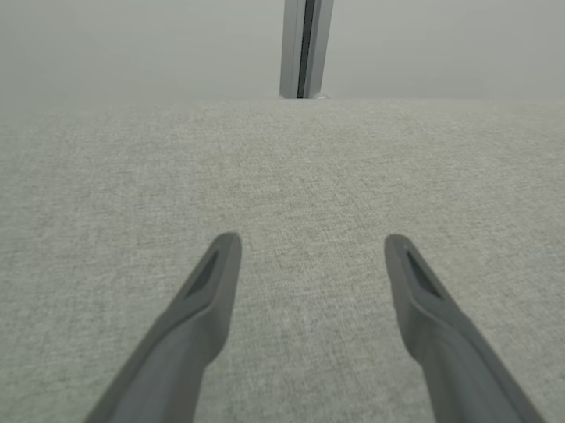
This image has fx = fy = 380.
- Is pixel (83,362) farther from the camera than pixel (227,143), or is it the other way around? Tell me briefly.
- That would be pixel (227,143).
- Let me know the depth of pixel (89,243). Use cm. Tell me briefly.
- Maybe 15.8 centimeters.
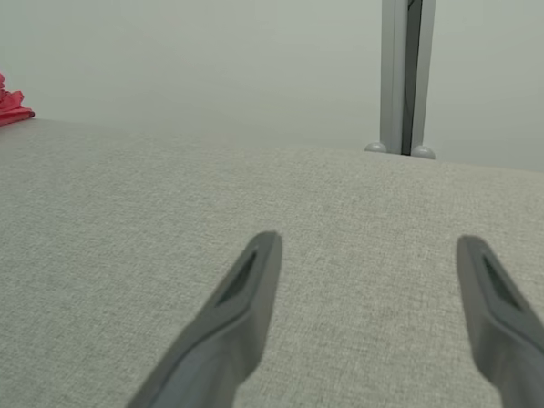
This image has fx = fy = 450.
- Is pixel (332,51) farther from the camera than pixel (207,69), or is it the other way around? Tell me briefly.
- That would be pixel (207,69).
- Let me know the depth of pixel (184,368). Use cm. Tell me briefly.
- Maybe 7.4 centimeters.
